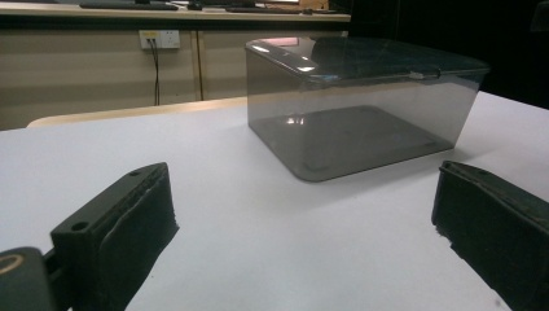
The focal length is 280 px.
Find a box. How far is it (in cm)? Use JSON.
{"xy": [363, 105], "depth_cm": 23.6}
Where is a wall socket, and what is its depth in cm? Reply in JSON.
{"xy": [161, 39], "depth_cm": 128.0}
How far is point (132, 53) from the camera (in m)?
1.27
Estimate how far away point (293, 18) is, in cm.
119.6
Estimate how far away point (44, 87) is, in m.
1.18
